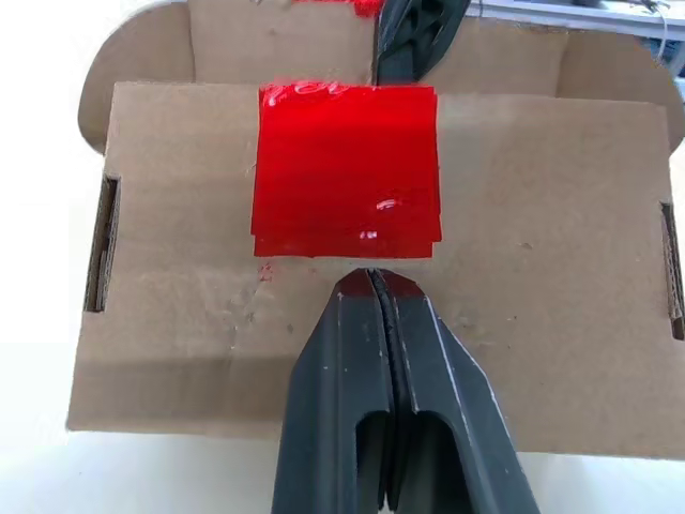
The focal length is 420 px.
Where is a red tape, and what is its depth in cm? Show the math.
Pixel: (348, 187)
Opposite edges: (257, 168), (437, 171)
Size in the image = √((437 - 257)² + (171 - 168)²) = 180 px
Physical size ≈ 4.5 cm
Depth = focal length × physical size / size in the image = 420 × 4.5 / 180 = 10.5 cm
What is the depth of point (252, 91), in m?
0.114
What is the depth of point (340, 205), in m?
0.104
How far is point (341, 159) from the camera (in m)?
0.106
